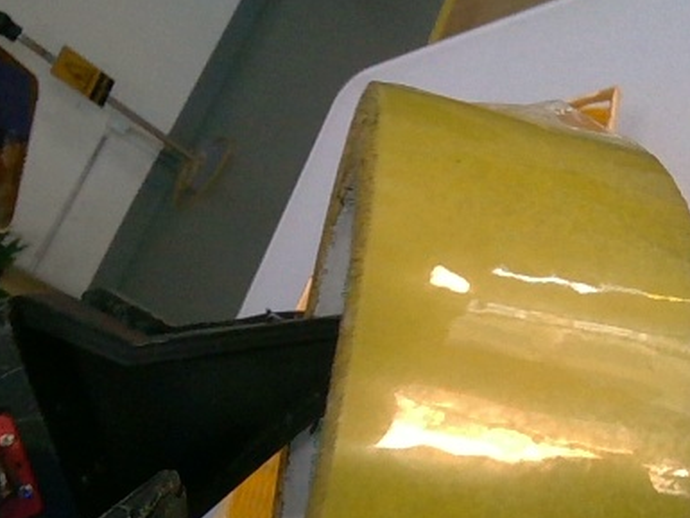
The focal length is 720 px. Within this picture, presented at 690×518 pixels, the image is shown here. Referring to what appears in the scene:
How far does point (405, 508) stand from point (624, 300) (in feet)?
0.123

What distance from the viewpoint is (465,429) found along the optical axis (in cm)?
8.1

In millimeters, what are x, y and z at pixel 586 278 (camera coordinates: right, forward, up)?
(31, 88, -2)

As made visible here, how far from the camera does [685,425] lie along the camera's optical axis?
83 mm

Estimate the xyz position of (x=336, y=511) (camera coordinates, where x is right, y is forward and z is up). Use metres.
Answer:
(-0.001, 0.081, -0.029)

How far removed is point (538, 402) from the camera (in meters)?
0.082

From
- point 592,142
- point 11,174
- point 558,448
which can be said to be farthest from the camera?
point 11,174

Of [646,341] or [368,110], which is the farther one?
[368,110]

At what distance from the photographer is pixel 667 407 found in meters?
0.083

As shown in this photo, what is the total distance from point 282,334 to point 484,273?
0.238ft

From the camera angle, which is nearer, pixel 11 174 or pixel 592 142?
pixel 592 142

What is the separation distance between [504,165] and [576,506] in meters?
0.045

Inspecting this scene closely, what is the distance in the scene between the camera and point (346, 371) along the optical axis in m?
0.083

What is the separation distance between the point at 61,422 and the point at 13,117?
0.258 ft

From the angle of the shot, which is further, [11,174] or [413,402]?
[11,174]

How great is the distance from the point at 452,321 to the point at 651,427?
0.028 m

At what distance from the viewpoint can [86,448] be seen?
0.450ft

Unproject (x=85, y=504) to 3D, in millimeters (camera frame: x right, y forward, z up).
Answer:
(-47, 129, -44)

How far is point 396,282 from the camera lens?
0.086 meters

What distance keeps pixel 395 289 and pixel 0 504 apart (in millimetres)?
84

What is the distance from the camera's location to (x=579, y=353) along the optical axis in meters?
0.084

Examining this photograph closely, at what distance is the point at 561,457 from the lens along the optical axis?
81 millimetres

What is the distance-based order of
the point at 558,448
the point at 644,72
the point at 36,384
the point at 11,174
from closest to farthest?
the point at 558,448 < the point at 36,384 < the point at 11,174 < the point at 644,72
